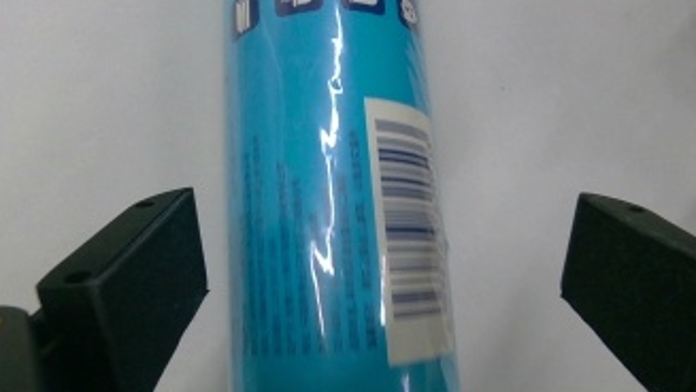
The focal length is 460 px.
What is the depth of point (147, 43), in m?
0.165
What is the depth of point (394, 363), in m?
0.099
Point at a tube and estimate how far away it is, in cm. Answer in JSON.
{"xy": [339, 237], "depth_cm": 10.1}
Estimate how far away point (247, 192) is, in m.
0.111
